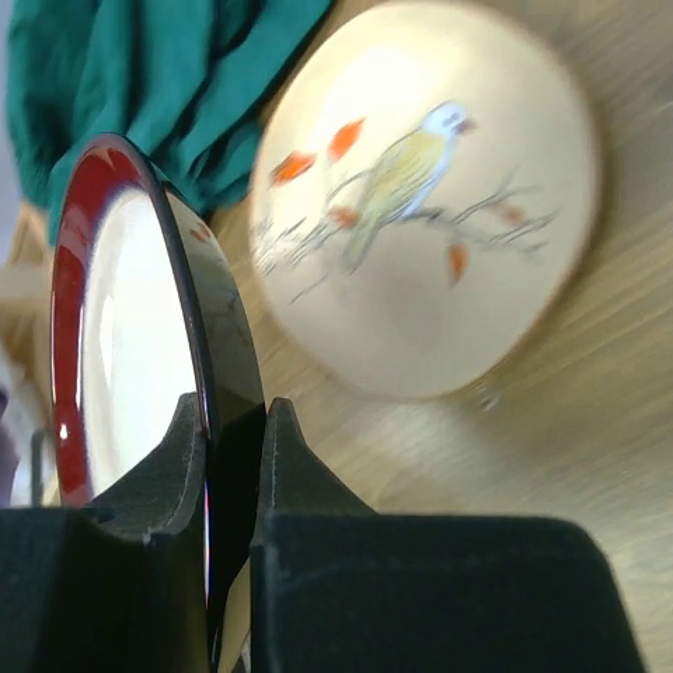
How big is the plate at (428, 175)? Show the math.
Physical size: about 19.0 cm
Edges: (307, 350), (534, 38)
Apparent size = sqrt((534 - 307)^2 + (350 - 38)^2) = 386 px
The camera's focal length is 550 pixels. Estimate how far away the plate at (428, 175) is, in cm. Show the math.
Distance from the camera = focal length * physical size / apparent size = 550 * 19.0 / 386 = 27.1 cm
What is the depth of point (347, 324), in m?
0.328
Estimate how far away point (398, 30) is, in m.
0.273
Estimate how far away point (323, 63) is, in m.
0.307
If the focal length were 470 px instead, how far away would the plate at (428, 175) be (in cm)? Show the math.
Distance from the camera = focal length * physical size / apparent size = 470 * 19.0 / 386 = 23.1 cm
